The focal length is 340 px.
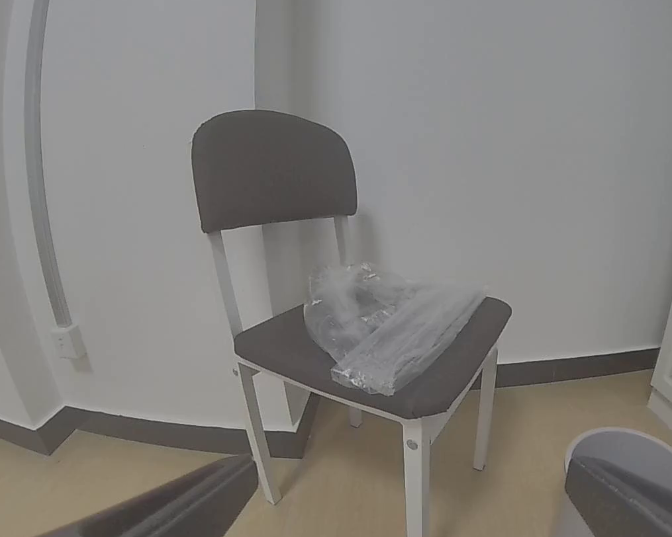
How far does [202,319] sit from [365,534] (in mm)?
578

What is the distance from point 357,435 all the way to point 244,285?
1.700 ft

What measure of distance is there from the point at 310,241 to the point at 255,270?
0.29 meters

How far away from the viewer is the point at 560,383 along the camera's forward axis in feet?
3.17

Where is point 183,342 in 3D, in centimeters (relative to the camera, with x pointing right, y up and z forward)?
(-37.0, -16.9, 79.8)

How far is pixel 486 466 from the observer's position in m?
0.70

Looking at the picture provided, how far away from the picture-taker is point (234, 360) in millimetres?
565

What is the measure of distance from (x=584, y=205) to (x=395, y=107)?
2.017 ft

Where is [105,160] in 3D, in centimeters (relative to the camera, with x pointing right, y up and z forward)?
(-52.8, 24.6, 71.3)

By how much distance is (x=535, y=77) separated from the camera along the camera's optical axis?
768mm

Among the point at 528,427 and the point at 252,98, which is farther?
the point at 528,427

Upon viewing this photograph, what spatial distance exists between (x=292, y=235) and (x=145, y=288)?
37.8 cm

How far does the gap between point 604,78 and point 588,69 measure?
2.29 inches

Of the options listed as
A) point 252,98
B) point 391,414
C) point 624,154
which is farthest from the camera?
point 624,154

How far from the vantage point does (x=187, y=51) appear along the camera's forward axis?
24.58 inches

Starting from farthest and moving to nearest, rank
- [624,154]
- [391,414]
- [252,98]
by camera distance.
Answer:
[624,154], [252,98], [391,414]

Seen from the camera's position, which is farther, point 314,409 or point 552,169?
point 314,409

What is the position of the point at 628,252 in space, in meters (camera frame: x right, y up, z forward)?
(0.911, 0.066, 0.836)

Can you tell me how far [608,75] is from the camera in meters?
0.72

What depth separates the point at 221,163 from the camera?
0.53 metres

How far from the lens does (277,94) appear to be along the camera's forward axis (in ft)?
2.47

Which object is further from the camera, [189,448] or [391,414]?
[189,448]

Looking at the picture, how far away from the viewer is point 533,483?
0.61 meters
